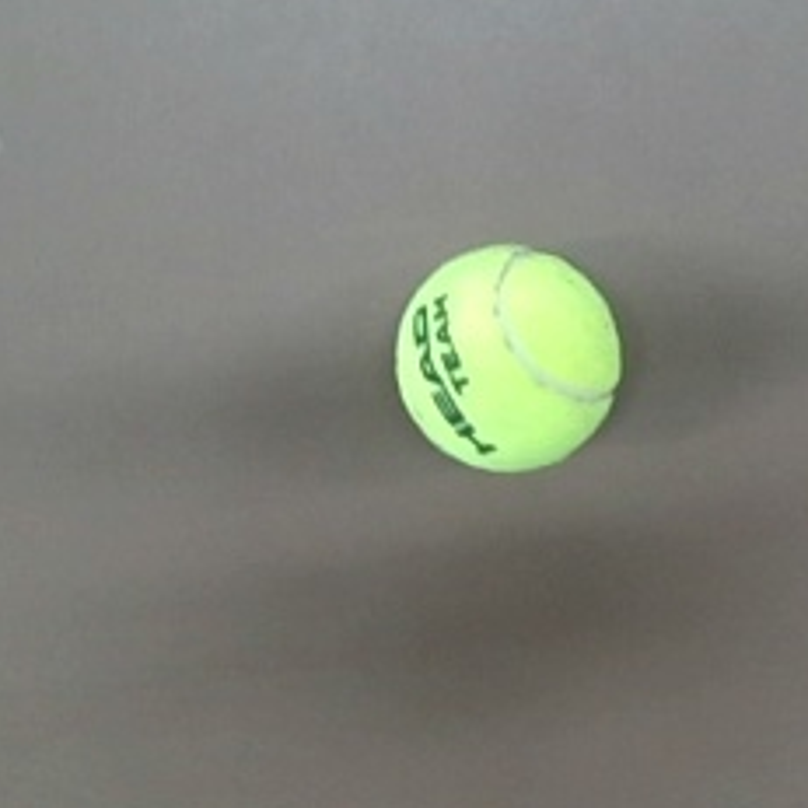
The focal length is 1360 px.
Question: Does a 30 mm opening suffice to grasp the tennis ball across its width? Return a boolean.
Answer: false

